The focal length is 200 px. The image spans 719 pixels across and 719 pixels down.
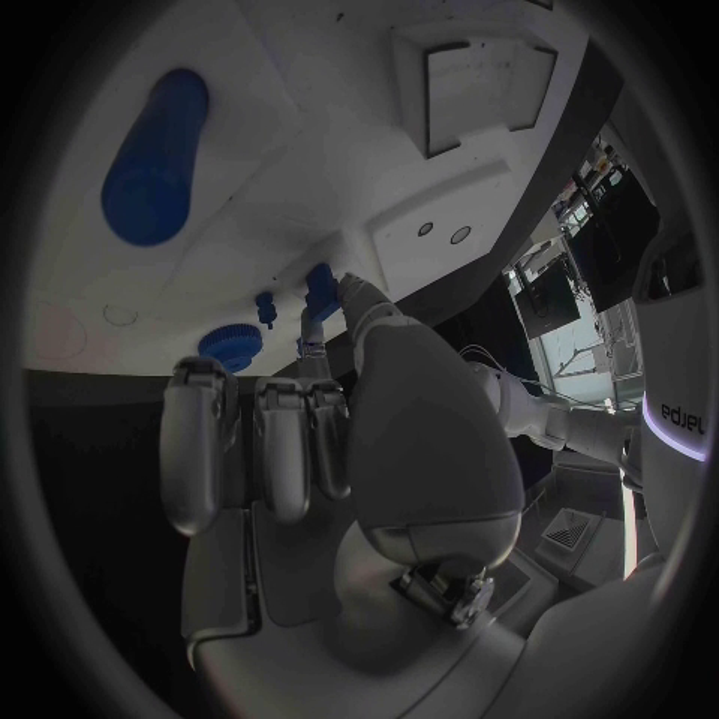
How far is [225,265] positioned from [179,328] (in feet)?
0.215

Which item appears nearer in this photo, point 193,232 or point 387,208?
point 193,232

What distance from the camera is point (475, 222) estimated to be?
0.148m

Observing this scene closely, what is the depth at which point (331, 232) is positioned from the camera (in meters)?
0.116

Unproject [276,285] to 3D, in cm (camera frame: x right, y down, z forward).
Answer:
(-5.7, -4.3, 13.8)

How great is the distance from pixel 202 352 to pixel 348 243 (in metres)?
0.141

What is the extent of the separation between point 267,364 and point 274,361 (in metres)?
0.012

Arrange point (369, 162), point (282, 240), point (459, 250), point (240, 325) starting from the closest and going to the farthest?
point (369, 162) < point (282, 240) < point (240, 325) < point (459, 250)

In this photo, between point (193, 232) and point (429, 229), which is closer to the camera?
point (193, 232)

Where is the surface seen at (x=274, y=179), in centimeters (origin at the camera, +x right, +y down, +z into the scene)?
(-3.4, -6.2, 7.0)

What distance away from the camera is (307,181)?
0.079 m

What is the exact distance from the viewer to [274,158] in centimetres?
6.0

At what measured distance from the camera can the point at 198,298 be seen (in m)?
0.105

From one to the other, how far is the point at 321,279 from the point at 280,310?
61 millimetres

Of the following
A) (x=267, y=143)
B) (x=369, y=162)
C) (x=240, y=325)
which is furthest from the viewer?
(x=240, y=325)

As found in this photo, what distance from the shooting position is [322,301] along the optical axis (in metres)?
0.129

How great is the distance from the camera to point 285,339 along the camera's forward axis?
22.9 centimetres

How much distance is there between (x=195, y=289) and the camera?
0.320 feet

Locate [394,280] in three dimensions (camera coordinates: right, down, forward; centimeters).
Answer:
(4.2, -6.4, 19.9)

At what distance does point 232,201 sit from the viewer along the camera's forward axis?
66 millimetres

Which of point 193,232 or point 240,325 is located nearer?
point 193,232

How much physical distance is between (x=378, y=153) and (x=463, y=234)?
12.4cm

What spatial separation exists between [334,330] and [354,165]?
200 mm
